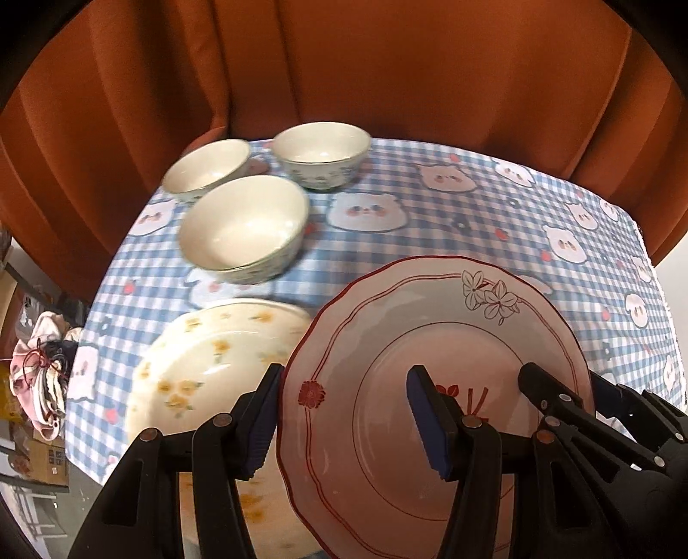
Looking at the surface at (126, 217) and the surface at (374, 350), what sits nearer the lens is the surface at (374, 350).
The Euclidean distance from the surface at (190, 201) to the surface at (374, 350) measures 0.276 m.
Of the surface at (234, 241) and the surface at (403, 174), the one farther from the camera is the surface at (403, 174).
Between the surface at (190, 201) and the surface at (225, 164), the one closer to the camera is the surface at (190, 201).
